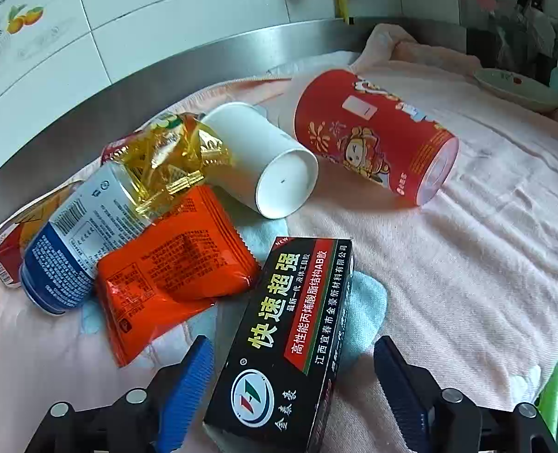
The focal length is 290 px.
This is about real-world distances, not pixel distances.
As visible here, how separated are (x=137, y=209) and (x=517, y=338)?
0.746ft

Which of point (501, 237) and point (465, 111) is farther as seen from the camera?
point (465, 111)

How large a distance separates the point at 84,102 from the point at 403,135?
430mm

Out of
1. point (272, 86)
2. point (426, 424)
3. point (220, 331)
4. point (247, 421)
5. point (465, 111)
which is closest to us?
point (426, 424)

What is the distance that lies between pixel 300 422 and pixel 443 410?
54 millimetres

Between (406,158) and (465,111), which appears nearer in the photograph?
(406,158)

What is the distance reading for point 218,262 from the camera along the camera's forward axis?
15.1 centimetres

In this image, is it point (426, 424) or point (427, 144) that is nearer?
point (426, 424)

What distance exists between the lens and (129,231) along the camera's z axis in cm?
16.3

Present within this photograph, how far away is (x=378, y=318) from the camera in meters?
0.130

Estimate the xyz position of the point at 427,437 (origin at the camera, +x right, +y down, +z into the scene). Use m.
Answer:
(0.039, 0.054, 0.052)

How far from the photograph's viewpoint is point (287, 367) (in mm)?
104

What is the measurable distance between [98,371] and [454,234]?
0.793ft

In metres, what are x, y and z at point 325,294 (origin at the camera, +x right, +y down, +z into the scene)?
(0.021, 0.031, 0.126)

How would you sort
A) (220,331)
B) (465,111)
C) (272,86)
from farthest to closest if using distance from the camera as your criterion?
(272,86)
(465,111)
(220,331)

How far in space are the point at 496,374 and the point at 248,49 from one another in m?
0.510

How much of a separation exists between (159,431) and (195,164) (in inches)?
5.89

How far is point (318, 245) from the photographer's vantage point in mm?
149

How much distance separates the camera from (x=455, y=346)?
0.354ft

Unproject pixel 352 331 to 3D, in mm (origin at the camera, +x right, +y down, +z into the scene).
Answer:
(36, 50, 128)

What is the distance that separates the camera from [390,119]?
16.1cm

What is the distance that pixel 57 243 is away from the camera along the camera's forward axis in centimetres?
14.6

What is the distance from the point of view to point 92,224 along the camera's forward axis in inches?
6.04
